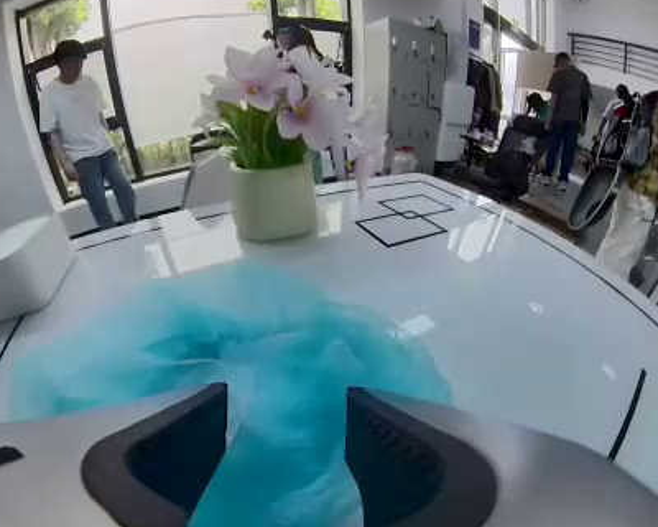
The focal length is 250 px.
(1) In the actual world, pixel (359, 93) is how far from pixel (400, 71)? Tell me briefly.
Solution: 0.61 m or so.
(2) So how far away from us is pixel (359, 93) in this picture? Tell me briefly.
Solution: Estimated at 2.74 m.
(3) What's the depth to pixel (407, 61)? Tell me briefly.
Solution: Approximately 2.25 m.
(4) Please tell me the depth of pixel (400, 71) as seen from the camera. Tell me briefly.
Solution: I'd say 2.28 m.
